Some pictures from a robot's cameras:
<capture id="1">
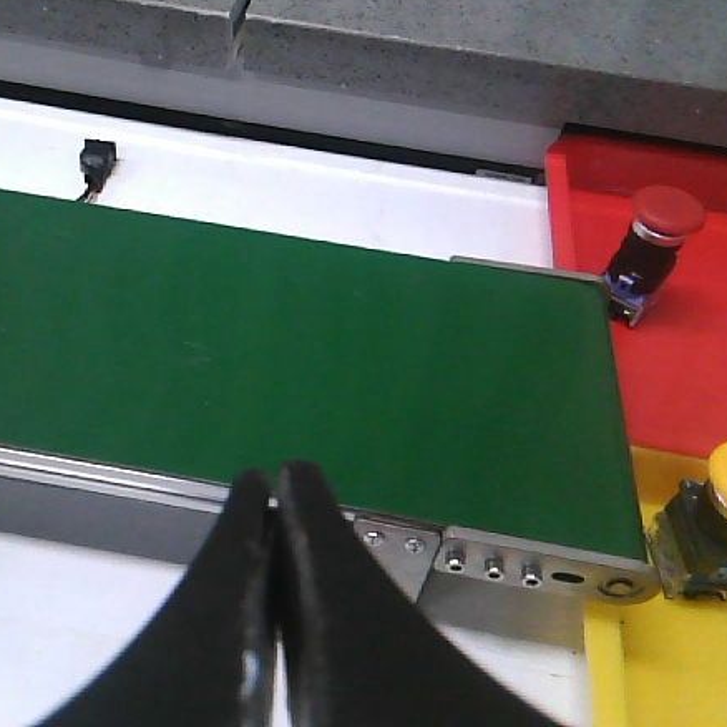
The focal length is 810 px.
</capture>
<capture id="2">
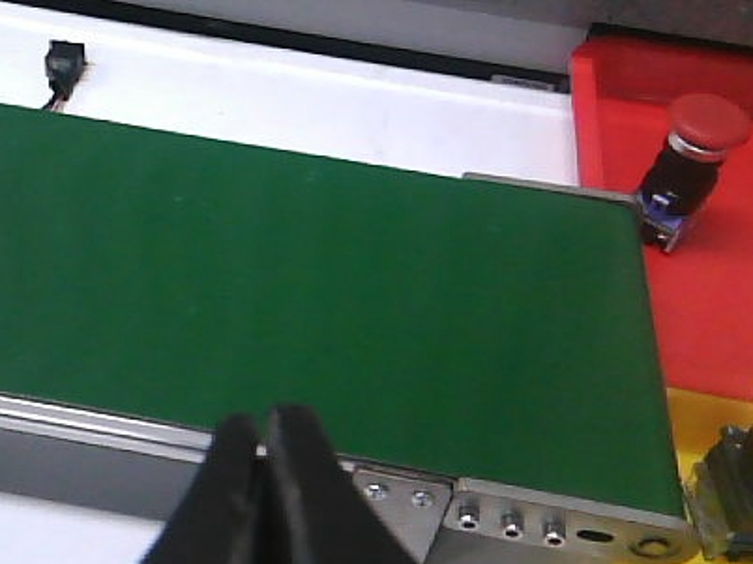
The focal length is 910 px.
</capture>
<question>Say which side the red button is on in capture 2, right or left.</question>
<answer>right</answer>
